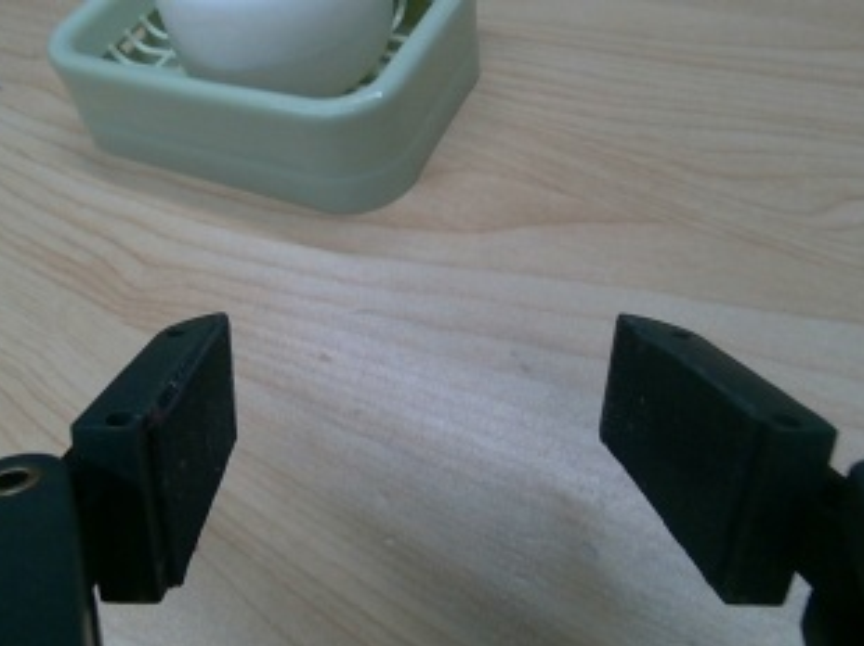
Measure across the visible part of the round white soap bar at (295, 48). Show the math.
Actual span ≈ 5.6 cm
Edge pixels: (176, 48), (383, 48)
Span in the image = 383 - 176 = 207 px
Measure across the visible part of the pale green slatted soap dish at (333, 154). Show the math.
Actual span ≈ 11.8 cm
Edge pixels: (79, 107), (458, 107)
Span in the image = 458 - 79 = 379 px
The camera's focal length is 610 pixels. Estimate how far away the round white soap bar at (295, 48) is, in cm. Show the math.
Depth = focal length · actual span / span in the image = 610 · 5.6 / 207 = 16.5 cm
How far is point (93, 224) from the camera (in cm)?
18.7
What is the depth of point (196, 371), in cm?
8.2
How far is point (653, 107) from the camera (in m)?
0.18
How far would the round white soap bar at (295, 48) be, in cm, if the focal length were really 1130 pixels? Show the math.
Depth = focal length · actual span / span in the image = 1130 · 5.6 / 207 = 30.6 cm
